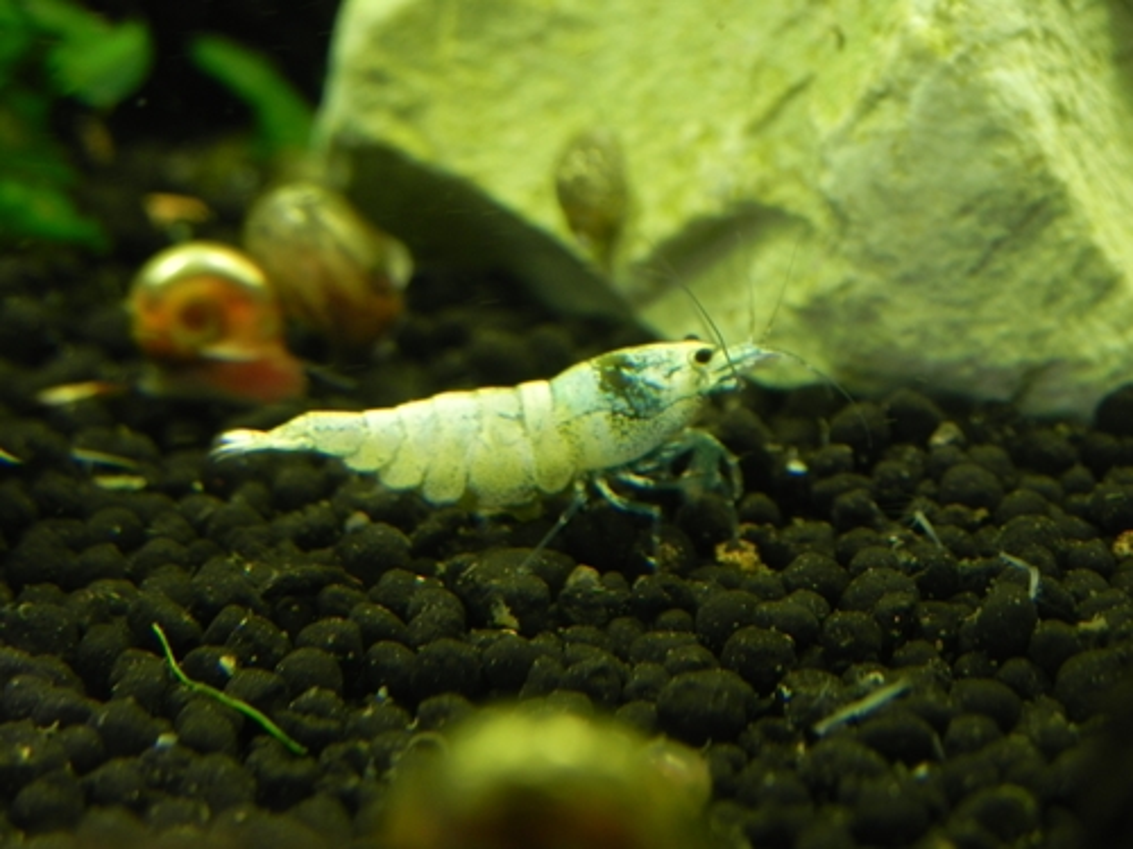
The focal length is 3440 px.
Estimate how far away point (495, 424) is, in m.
0.16
